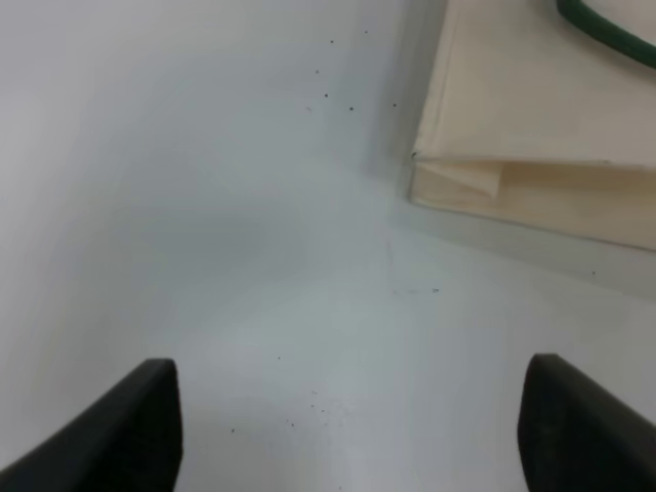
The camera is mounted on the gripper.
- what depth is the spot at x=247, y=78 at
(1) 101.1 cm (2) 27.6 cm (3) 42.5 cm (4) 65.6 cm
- (3) 42.5 cm
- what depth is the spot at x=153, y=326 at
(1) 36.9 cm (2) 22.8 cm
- (1) 36.9 cm
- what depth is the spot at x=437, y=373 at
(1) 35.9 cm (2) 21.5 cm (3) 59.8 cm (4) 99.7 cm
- (1) 35.9 cm
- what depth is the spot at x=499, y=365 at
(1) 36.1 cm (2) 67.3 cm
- (1) 36.1 cm
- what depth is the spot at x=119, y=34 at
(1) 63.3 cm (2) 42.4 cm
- (2) 42.4 cm
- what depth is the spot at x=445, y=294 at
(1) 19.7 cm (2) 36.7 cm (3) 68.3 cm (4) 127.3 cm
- (2) 36.7 cm
